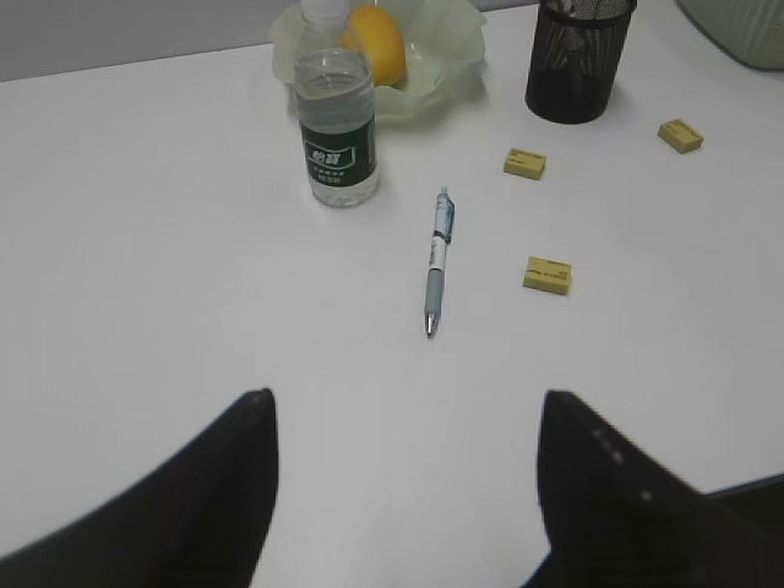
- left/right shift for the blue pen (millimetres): 29 right
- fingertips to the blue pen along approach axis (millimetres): 325
